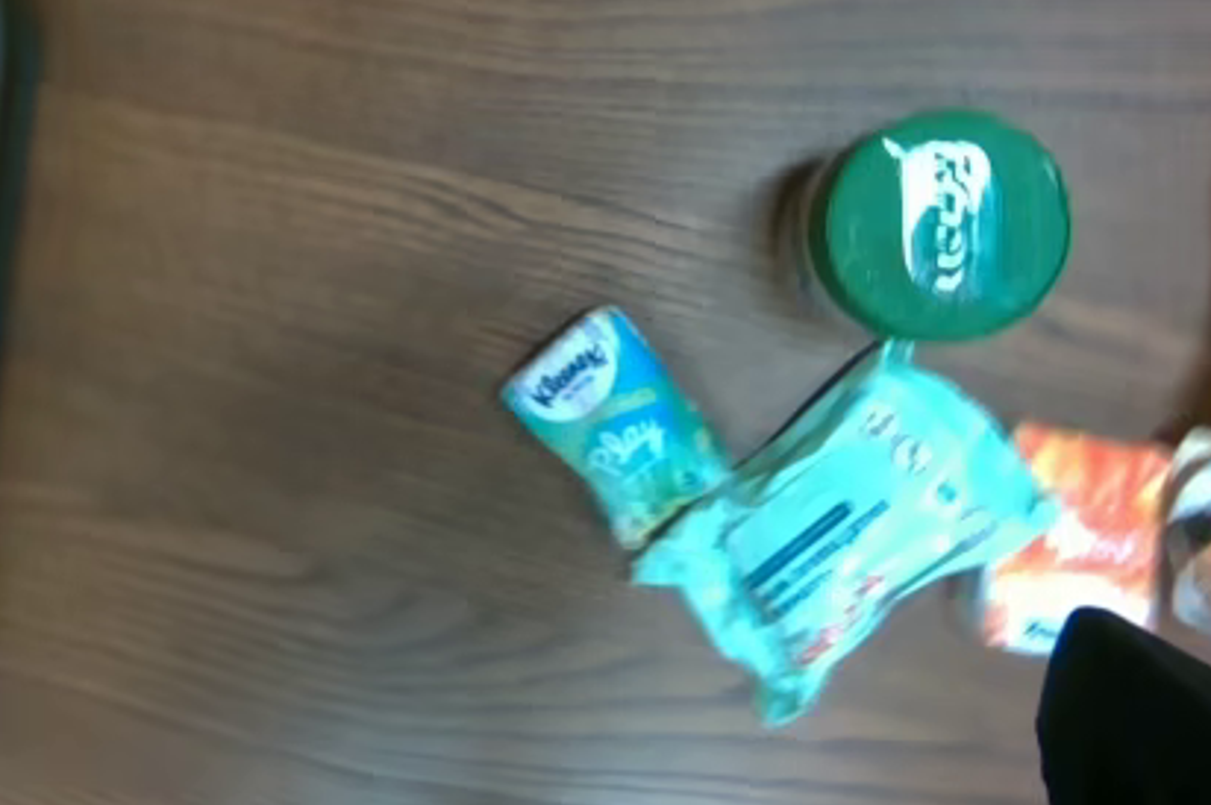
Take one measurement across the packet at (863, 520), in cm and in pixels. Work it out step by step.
Physical span ~ 12.1 cm
Opposite edges: (720, 648), (984, 414)
Apparent span = sqrt((984 - 720)**2 + (648 - 414)**2) = 353 px
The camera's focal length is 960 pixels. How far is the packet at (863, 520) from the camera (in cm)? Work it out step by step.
Depth = focal length * physical span / apparent span = 960 * 12.1 / 353 = 32.9 cm
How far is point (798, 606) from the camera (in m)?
0.318
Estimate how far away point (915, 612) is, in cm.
34.7
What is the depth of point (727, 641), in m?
0.345
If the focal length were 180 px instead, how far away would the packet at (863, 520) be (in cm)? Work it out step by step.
Depth = focal length * physical span / apparent span = 180 * 12.1 / 353 = 6.2 cm
